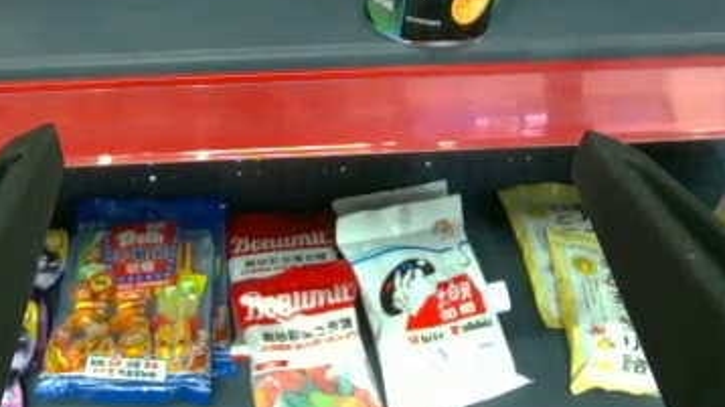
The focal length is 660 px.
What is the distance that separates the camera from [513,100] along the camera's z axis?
0.32 metres

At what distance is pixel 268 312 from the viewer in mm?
636

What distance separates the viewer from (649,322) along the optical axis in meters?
0.11

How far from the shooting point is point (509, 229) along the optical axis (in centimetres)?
78.4

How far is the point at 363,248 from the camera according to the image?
687mm

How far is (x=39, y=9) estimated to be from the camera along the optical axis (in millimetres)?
315

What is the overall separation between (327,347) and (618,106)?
377mm

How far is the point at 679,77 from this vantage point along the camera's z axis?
333 millimetres

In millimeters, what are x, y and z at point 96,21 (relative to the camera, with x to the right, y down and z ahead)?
(-129, -89, 309)

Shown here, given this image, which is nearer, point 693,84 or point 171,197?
point 693,84

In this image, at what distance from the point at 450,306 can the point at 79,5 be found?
45.5cm

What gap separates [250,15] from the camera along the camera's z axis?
1.062 feet

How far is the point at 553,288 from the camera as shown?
0.72 m

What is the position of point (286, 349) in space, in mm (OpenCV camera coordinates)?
(-71, 133, 620)

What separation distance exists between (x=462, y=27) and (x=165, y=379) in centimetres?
42.4

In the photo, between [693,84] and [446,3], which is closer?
[446,3]

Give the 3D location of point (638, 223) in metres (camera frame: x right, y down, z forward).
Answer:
(0.042, 0.003, 0.111)

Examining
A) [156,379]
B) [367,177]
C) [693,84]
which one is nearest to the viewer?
[693,84]

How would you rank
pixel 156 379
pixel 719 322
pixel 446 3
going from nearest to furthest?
pixel 719 322
pixel 446 3
pixel 156 379

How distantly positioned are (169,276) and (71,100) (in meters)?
0.40

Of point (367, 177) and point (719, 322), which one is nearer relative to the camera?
point (719, 322)

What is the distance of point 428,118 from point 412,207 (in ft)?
1.35

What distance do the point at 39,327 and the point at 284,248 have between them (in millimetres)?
255
